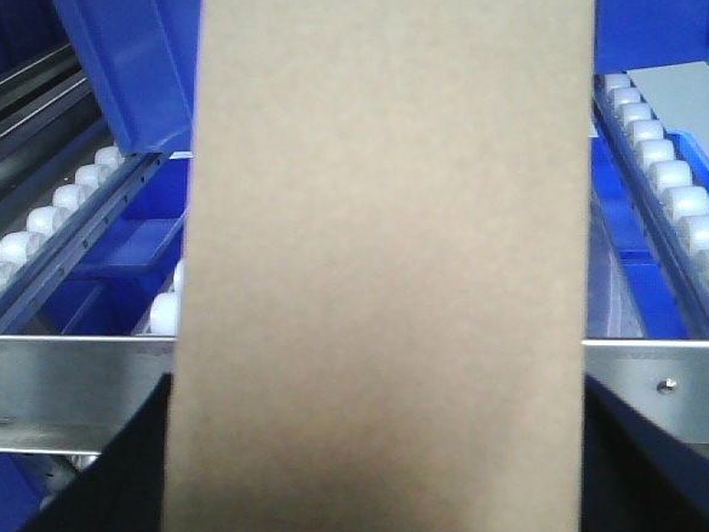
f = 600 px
How far is point (124, 135) from me, looking through this camera?

57.5 centimeters.

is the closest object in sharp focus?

No, the surface nearest the camera is soft and blurry.

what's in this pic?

A plain tan, cardboard-like object fills the middle of the view, in front of a metal rack with rows of white rollers and blue plastic bins.

If I'm looking through this camera, how far away is the cardboard box near (384, 219)?

8.0 centimeters.

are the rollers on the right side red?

No, they're white.

